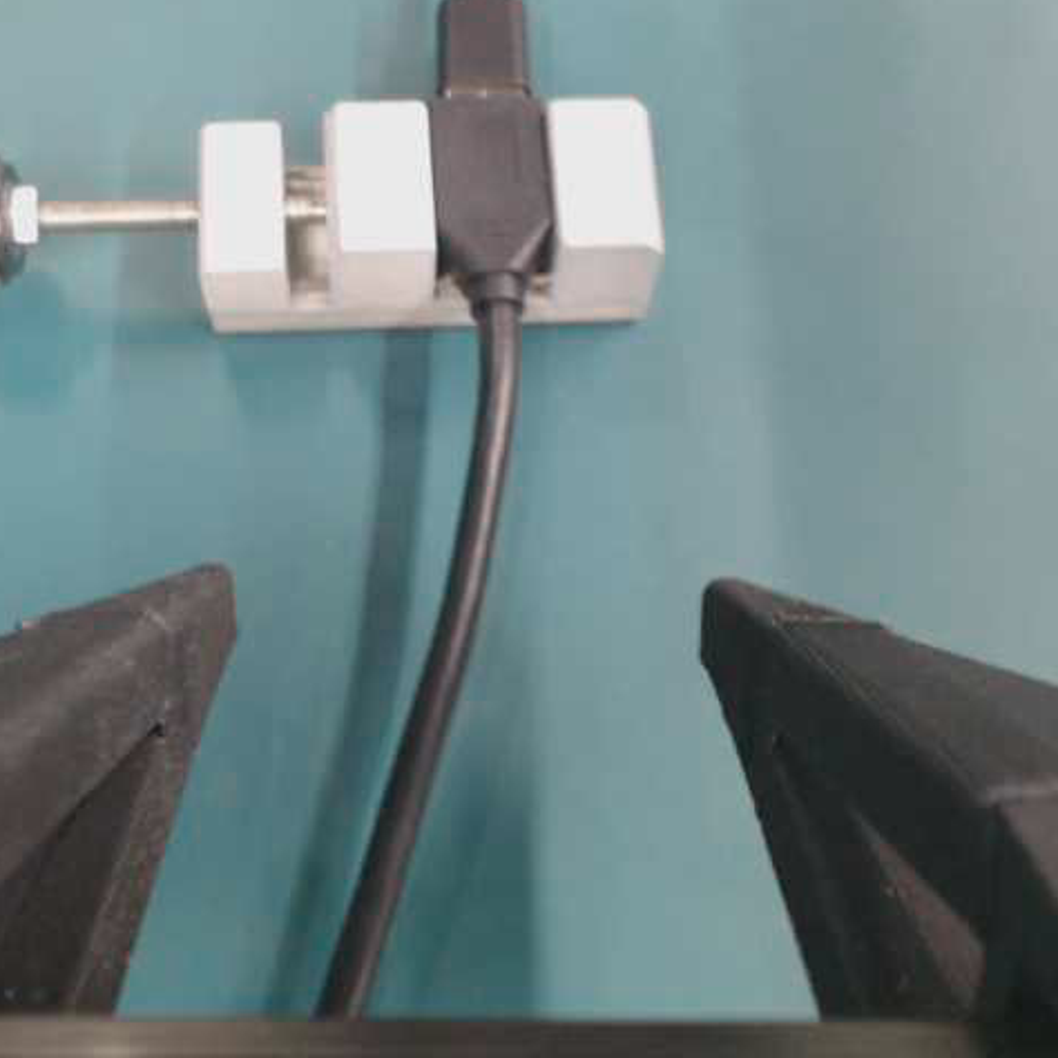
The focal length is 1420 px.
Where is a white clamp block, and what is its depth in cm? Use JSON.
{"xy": [239, 164], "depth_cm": 21.0}
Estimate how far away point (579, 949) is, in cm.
19.2
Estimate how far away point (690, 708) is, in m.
0.204
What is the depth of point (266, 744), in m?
0.201
